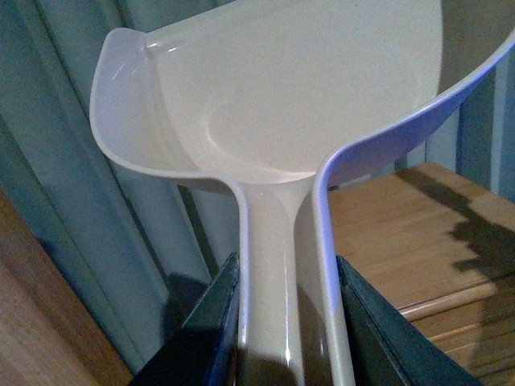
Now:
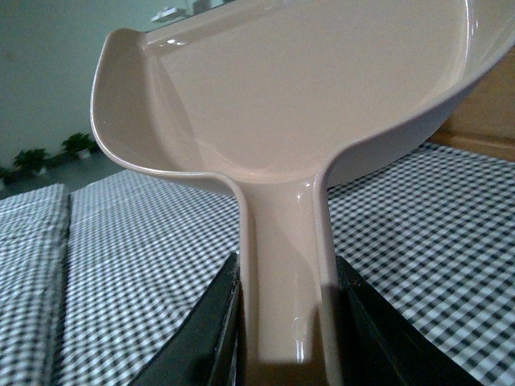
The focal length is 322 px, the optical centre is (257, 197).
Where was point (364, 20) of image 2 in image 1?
[364, 24]
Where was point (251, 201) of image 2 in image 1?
moved
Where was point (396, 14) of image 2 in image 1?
[397, 19]
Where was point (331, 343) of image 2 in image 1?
moved
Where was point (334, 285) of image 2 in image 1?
on the gripper
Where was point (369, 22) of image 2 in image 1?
[370, 27]
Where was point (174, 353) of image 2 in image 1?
on the gripper
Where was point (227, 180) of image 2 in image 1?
moved
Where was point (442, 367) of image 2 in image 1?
on the gripper
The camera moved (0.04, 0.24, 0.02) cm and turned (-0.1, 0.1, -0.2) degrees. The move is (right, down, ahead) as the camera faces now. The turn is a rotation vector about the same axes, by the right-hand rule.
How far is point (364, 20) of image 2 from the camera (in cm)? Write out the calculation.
In image 1: (364, 24)
Lens distortion: small
Corrected for the turn = (364, 24) rotated by (0.1, -0.1, 0.2) degrees = (364, 24)
Disparity in y = 24 - 20 = 4 px, too small to triangulate
Depth by eye ≈ 18.0 cm
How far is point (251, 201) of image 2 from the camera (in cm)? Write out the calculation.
In image 1: it moved, so can't triangulate
Depth by eye ≈ 10.4 cm
